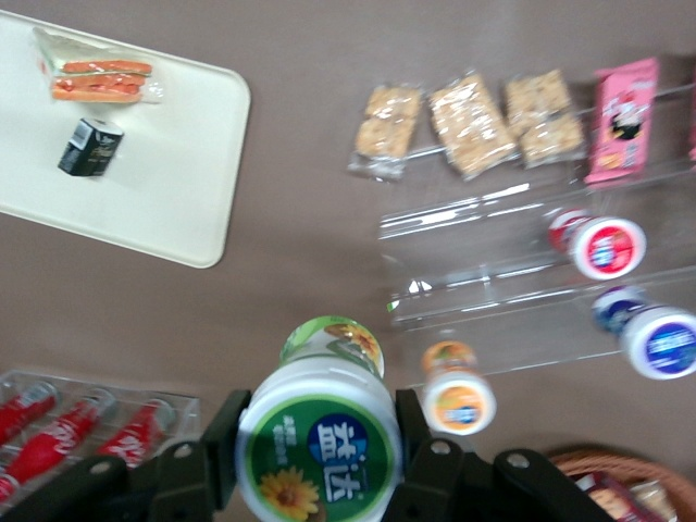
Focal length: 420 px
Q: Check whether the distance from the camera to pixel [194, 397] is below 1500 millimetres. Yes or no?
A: Yes.
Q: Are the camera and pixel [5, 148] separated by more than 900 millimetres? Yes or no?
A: No.
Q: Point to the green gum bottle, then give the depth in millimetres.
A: [317, 443], 127 millimetres
